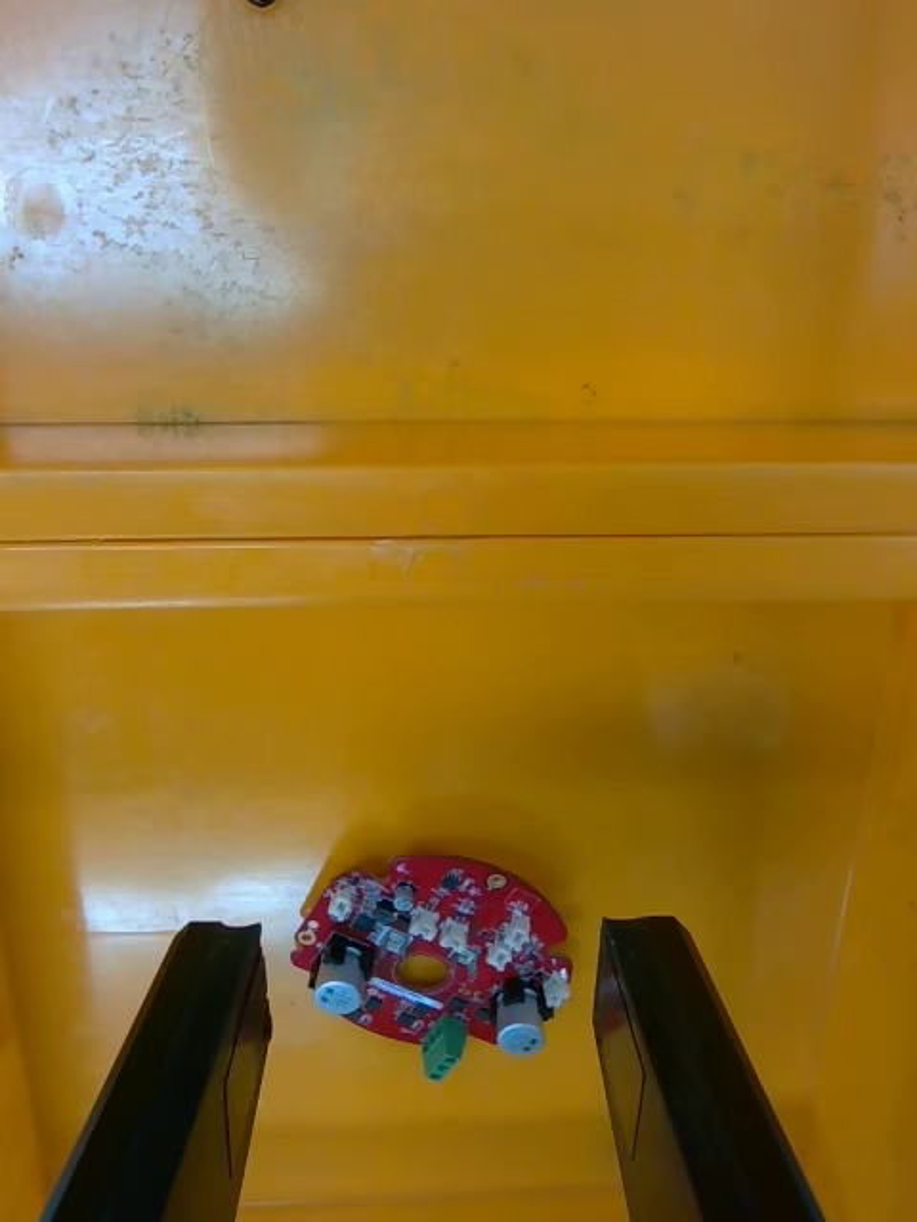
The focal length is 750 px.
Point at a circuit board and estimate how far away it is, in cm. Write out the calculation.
Position in the image: (436, 953)
Edge pixels: (328, 886), (544, 1023)
Apparent size = sqrt((544 - 328)**2 + (1023 - 886)**2) = 256 px
True size ~ 8.7 cm
Depth = focal length * true size / apparent size = 750 * 8.7 / 256 = 25.5 cm
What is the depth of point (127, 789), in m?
0.243
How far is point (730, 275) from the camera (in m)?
0.206
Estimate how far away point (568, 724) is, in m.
0.243
